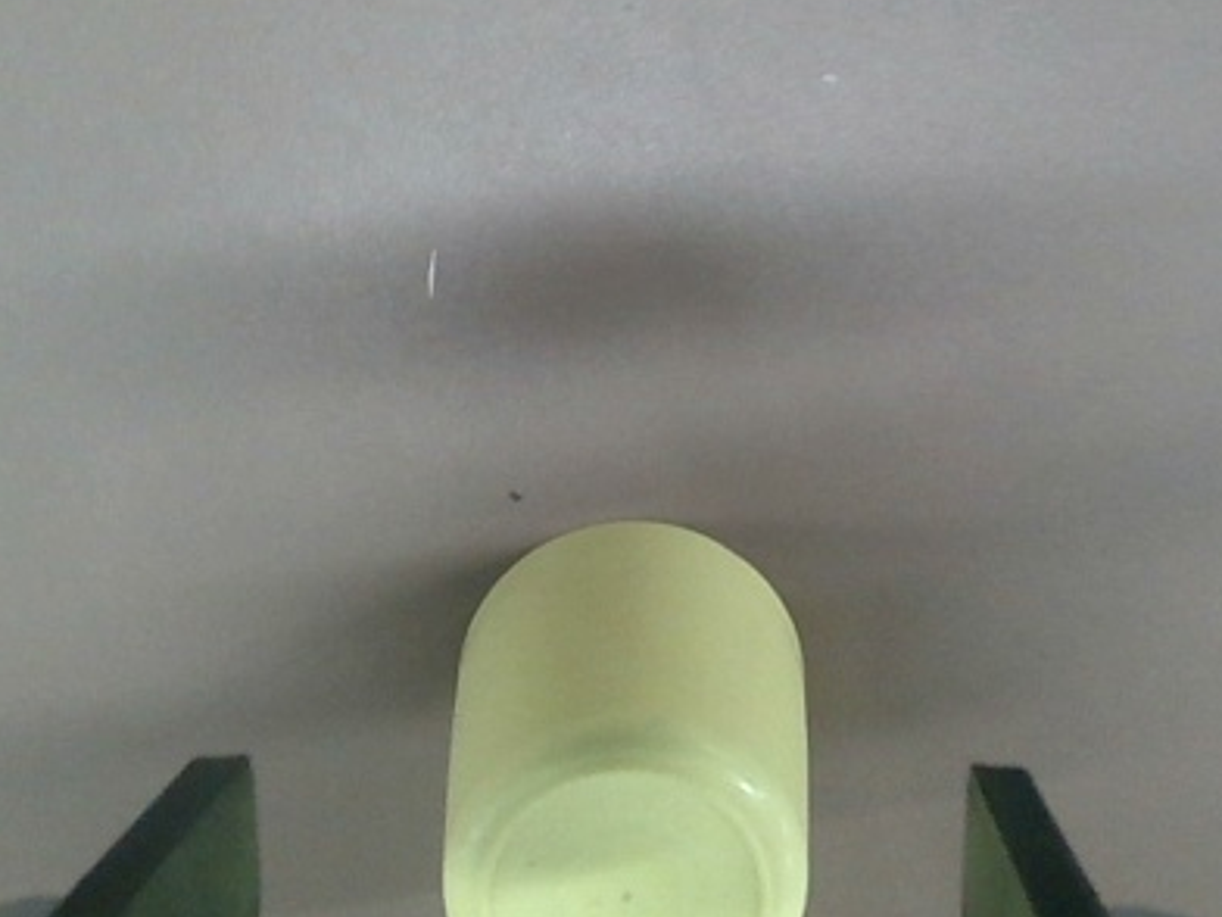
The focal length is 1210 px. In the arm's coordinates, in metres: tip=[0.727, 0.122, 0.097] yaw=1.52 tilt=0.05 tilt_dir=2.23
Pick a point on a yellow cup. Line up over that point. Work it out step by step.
Yellow cup: at (628, 709)
Going straight down, the gripper lands at: (625, 740)
Gap right in the picture ≈ 0.000 m
Gap up in the picture ≈ 0.002 m
Picture right, in the arm's axes = (cos(yaw), sin(yaw)) = (cos(1.52), sin(1.52)) = (0.051, 0.999)
Picture up, in the arm's axes = (-sin(yaw), cos(yaw)) = (-0.999, 0.051)
Move = gap right * picture right + gap up * picture up = 0.000 * (0.051, 0.999) + 0.002 * (-0.999, 0.051) = (-0.002, 0.000) m
Target = tip + move = (0.727, 0.122) + (-0.002, 0.000) = (0.725, 0.122) m
Distance to move = sqrt((-0.002)^2 + 0.000^2) = 0.002 m
Already lined up (within 0.02 m)? 0.002 < 0.02, so yes
